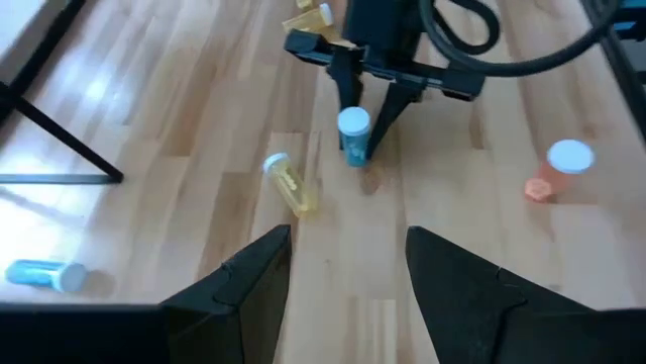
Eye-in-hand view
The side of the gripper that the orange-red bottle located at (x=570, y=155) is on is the right.
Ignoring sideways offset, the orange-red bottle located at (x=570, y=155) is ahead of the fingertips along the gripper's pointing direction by 13.3 cm.
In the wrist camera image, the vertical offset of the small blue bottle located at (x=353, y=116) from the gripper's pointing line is 1.5 cm up.
